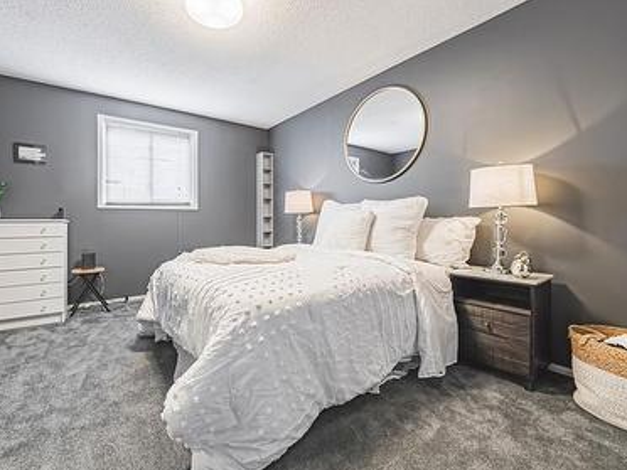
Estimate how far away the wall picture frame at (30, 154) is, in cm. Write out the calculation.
Edges: (12, 152), (47, 154)
True span ~ 37.4 cm
Span in the image = sqrt((47 - 12)**2 + (154 - 152)**2) = 35 px
Focal length ~ 310 px
Depth = focal length * true span / span in the image = 310 * 37.4 / 35 = 331.3 cm
